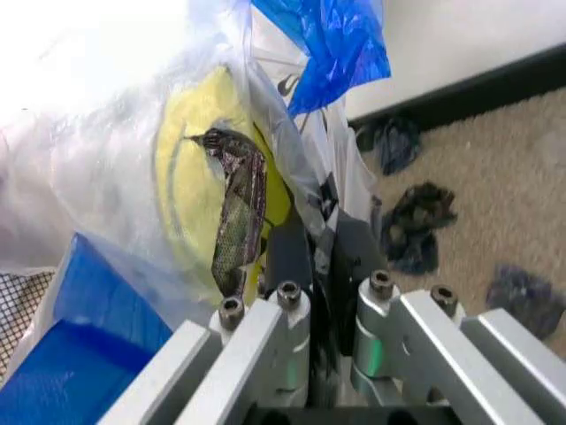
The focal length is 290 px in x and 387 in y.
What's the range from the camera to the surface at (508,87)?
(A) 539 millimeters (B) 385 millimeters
(B) 385 millimeters
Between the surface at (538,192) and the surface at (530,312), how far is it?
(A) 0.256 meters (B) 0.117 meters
(B) 0.117 meters
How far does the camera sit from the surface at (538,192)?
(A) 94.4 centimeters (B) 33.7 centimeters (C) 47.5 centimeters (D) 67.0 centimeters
(B) 33.7 centimeters
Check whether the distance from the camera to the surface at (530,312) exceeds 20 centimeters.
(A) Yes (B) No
(A) Yes
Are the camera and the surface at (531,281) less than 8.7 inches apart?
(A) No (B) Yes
(A) No
